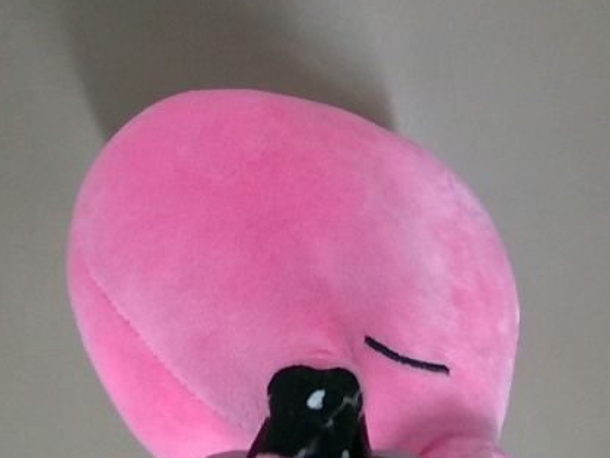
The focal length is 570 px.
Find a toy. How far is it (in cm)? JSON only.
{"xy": [259, 234], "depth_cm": 18.5}
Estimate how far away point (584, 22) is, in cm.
36.9
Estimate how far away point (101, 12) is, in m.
0.328
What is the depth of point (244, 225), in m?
0.187
